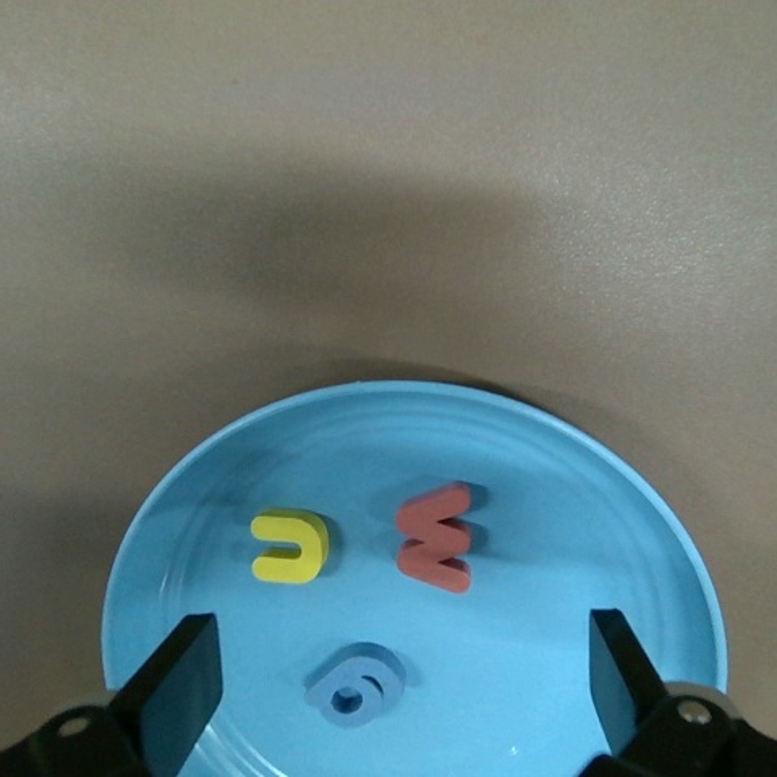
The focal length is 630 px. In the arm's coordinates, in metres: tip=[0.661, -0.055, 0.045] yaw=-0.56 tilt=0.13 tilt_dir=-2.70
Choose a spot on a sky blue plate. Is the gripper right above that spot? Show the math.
Sky blue plate: pixel (575, 534)
Where the gripper would land: (420, 549)
Gap right in the picture ≈ 0.050 m
Gap up in the picture ≈ 0.003 m
Picture right, in the arm's axes = (cos(yaw), sin(yaw)) = (cos(-0.56), sin(-0.56)) = (0.847, -0.531)
Picture up, in the arm's axes = (-sin(yaw), cos(yaw)) = (0.531, 0.847)
Move = gap right × picture right + gap up × picture up = 0.050 × (0.847, -0.531) + 0.003 × (0.531, 0.847) = (0.044, -0.024) m
Goal = tip + move = (0.661, -0.055) + (0.044, -0.024) = (0.705, -0.079) m
Distance to move = √(0.044² + (-0.024)²) = 0.050 m
Lined up (within 0.02 m)? 0.050 ≥ 0.02, so no
